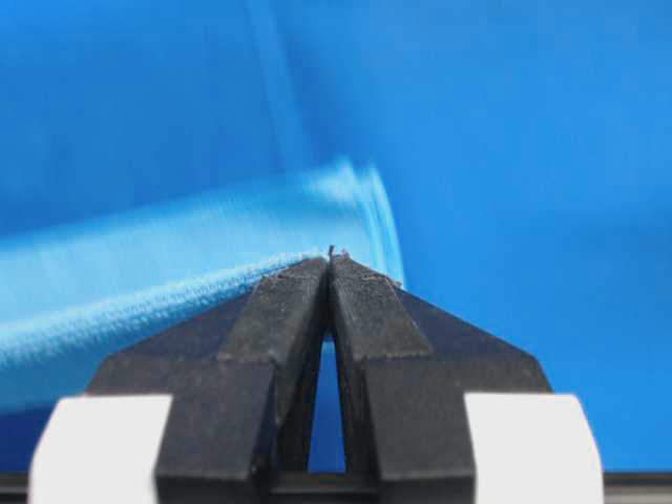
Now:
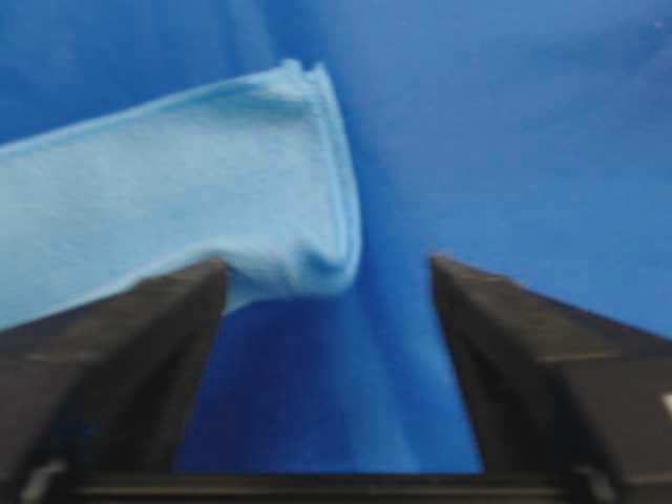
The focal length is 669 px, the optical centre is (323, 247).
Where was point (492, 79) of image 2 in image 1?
[495, 232]
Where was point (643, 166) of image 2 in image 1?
[647, 331]
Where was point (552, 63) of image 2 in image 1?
[555, 218]
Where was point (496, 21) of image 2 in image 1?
[498, 171]
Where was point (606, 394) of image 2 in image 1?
on the gripper
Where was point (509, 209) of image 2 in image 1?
hidden
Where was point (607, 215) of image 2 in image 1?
[611, 382]
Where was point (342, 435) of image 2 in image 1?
out of view
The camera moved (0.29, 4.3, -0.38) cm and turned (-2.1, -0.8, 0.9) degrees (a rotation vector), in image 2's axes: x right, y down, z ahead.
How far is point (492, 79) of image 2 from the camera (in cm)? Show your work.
Same point in image 1: (495, 232)
Lens distortion: small
Without the rotation = (495, 232) rotated by (2.1, 0.8, -0.9) degrees = (505, 205)
Disparity in y = 205 − 79 = 126 px
Pixels from centre = 205 − 247 = -42 px
Depth = (focal length × move down − pixels from centre × move ahead) ÷ disparity = (669 × 4.3 − (-42) × (-0.38)) ÷ 126 = (2876.7 − 15.96) ÷ 126 = 2860.74 ÷ 126 = 22.7 cm
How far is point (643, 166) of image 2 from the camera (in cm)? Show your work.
Same point in image 1: (647, 331)
Lens distortion: small
Without the rotation = (647, 331) rotated by (2.1, 0.8, -0.9) degrees = (658, 302)
Disparity in y = 302 − 166 = 136 px
Pixels from centre = 302 − 247 = 55 px
Depth = (focal length × move down − pixels from centre × move ahead) ÷ disparity = (669 × 4.3 − 55 × (-0.38)) ÷ 136 = (2876.7 − (-20.9)) ÷ 136 = 2897.6 ÷ 136 = 21.3 cm
